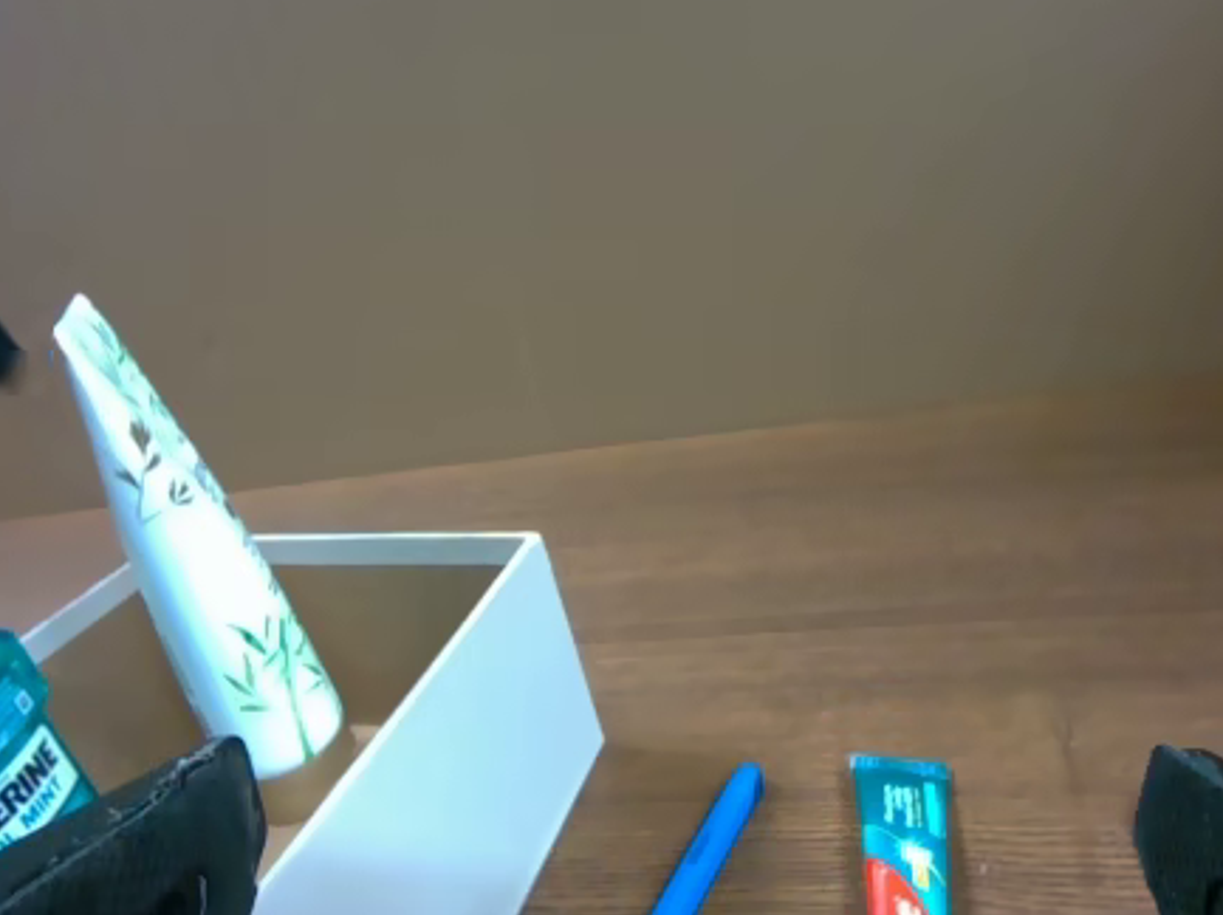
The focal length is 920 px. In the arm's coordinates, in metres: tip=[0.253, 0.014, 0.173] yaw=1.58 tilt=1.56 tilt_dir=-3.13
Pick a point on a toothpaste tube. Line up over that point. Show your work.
Toothpaste tube: pixel (905, 786)
Spot straight below the gripper: below the picture
Gap right in the picture ≈ 0.033 m
Gap up in the picture ≈ 0.167 m
Picture right, in the arm's axes = (cos(yaw), sin(yaw)) = (cos(1.58), sin(1.58)) = (-0.009, 1.000)
Picture up, in the arm's axes = (-sin(yaw), cos(yaw)) = (-1.000, -0.009)
Move = gap right · picture right + gap up · picture up = 0.033 · (-0.009, 1.000) + 0.167 · (-1.000, -0.009) = (-0.167, 0.031) m
New position = tip + move = (0.253, 0.014) + (-0.167, 0.031) = (0.086, 0.045) m
Length of the move = √((-0.167)² + 0.031²) = 0.170 m
Lined up before the move (within 0.02 m)? 0.170 ≥ 0.02, so no
